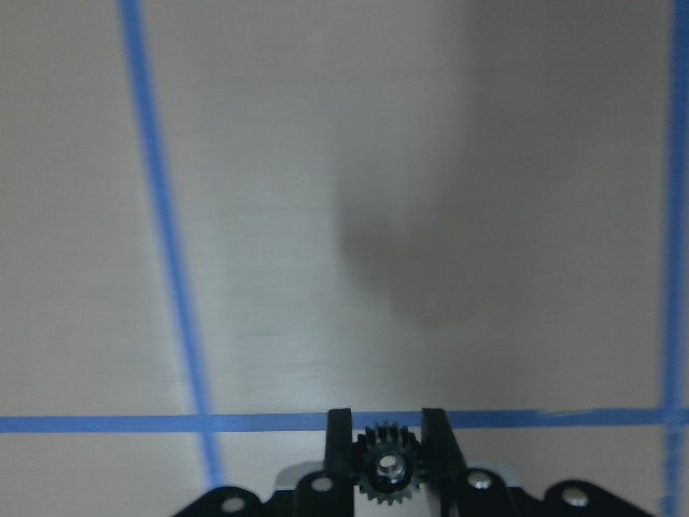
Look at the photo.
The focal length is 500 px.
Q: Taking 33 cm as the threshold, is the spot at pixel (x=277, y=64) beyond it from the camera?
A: no
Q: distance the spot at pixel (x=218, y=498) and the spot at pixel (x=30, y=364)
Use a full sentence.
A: The straight-line distance between the spot at pixel (x=218, y=498) and the spot at pixel (x=30, y=364) is 21.9 cm.
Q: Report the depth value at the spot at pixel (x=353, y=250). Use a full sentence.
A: The distance from the camera to the spot at pixel (x=353, y=250) is 24.7 cm.
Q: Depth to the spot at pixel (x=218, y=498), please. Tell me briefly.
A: The spot at pixel (x=218, y=498) sits 10.6 cm from the camera.
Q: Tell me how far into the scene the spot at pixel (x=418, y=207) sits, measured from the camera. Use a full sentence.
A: The spot at pixel (x=418, y=207) has a depth from the camera of 24.1 cm.
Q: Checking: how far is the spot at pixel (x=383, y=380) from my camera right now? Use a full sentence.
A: In camera coordinates, the spot at pixel (x=383, y=380) has a depth of 26.1 cm.
